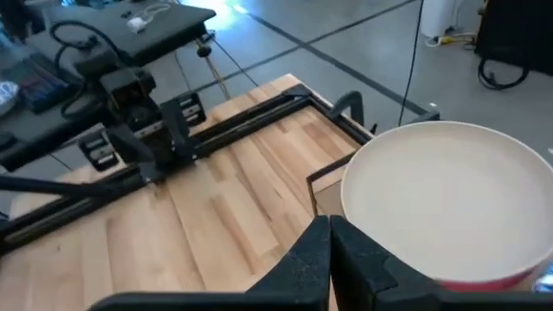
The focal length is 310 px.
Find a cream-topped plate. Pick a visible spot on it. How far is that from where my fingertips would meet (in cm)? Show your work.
Where the fingertips would meet: pixel (332, 226), depth ≈ 10.9 cm
Cream-topped plate: pixel (453, 195), depth ≈ 32.7 cm
Ahead = object depth - fingertip depth = 32.7 - 10.9 = 21.8 cm
Right of the fingertips ≈ 15.1 cm
Down from the fingertips ≈ 0.4 cm
Total distance = sqrt(ahead^2 + right^2 + down^2) = sqrt(21.8^2 + 15.1^2 + 0.4^2) = 26.5 cm
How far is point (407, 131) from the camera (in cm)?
36.4
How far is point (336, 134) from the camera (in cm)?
68.7
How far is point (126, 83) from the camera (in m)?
0.427
